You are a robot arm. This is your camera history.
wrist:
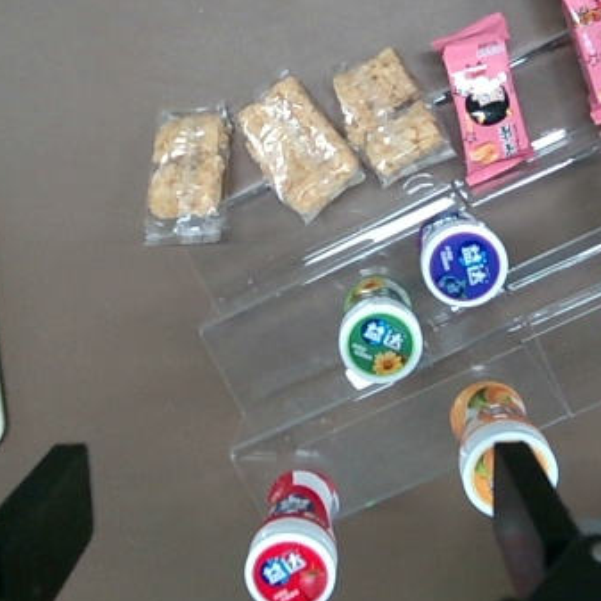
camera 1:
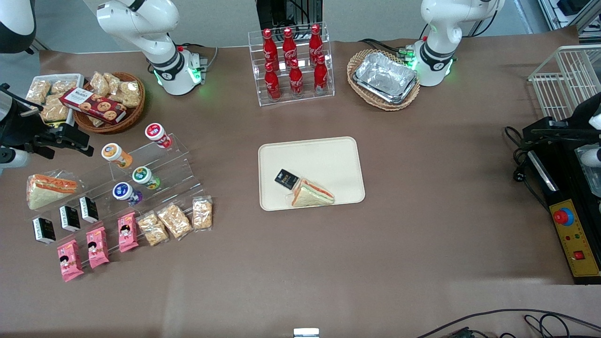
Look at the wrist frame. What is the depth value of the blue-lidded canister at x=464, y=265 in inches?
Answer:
Around 17.4 inches
